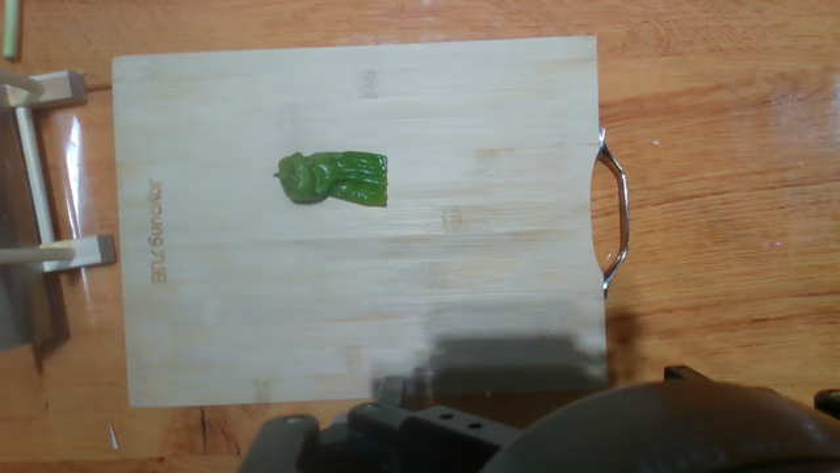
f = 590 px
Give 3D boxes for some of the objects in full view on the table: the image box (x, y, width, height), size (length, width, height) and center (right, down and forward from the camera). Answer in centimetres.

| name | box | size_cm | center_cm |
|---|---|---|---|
| wooden cutting board | [113, 37, 493, 369] | [33.0, 24.4, 1.6] | [-4.1, -0.9, 41.8] |

